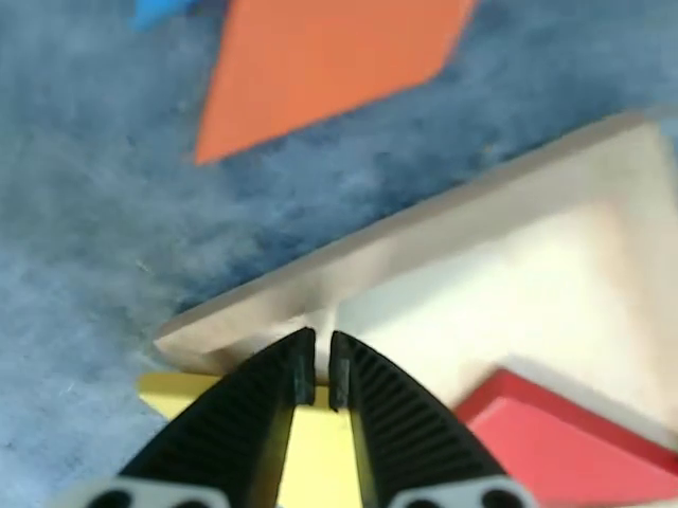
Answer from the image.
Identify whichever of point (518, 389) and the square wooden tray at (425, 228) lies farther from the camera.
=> Point (518, 389)
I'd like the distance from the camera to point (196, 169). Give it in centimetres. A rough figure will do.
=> Approx. 10 cm
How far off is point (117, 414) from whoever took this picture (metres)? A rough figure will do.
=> Approx. 0.16 m
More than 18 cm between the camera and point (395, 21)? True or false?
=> False
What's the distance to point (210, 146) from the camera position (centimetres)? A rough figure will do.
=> Approx. 9 cm
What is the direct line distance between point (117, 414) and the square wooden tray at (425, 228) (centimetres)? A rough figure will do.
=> Approx. 13 cm
